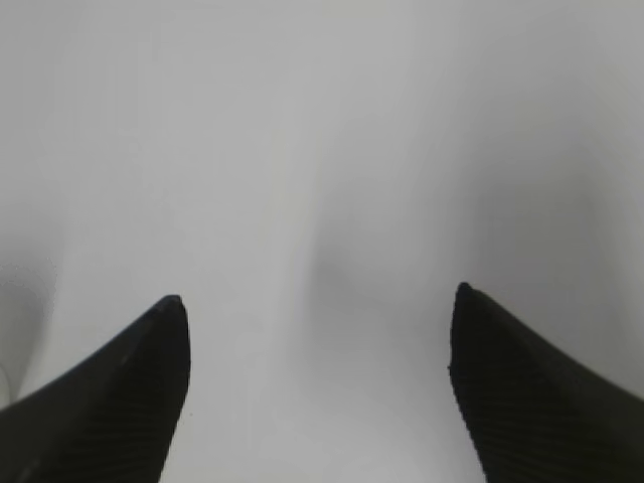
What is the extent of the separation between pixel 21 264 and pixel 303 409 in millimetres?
174

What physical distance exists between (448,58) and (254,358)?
17.3 centimetres

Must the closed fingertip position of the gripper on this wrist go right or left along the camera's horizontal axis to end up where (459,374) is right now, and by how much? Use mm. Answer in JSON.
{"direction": "right", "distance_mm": 32}

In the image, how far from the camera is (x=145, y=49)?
0.285m

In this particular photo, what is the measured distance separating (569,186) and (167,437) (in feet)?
0.626

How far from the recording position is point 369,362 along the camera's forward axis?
0.706ft

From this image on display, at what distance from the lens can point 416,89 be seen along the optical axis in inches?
9.72

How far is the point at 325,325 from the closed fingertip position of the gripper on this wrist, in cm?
10.4

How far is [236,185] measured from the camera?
0.255m

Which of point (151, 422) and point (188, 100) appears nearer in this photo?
point (151, 422)

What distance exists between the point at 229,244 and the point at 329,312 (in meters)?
0.062

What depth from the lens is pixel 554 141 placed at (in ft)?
0.740

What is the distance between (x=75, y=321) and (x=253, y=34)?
0.178m

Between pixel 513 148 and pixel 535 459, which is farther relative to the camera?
pixel 513 148

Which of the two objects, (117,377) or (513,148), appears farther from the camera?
(513,148)

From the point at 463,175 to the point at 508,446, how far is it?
0.512 feet

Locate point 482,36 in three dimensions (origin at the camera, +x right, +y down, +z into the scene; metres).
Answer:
(0.079, -0.093, 0.248)

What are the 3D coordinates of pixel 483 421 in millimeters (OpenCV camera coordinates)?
(33, 41, 102)

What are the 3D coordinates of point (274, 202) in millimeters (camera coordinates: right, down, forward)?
(-25, -10, 248)

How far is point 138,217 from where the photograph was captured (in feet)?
0.858

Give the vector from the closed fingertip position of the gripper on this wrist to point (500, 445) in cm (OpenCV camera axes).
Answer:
(3.5, 1.7, -2.7)

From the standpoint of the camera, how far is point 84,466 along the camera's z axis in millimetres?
71

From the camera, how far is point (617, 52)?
23.2 cm

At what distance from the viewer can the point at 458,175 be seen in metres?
0.231

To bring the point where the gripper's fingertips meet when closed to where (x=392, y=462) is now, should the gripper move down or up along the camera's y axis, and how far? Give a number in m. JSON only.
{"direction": "down", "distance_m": 0.072}
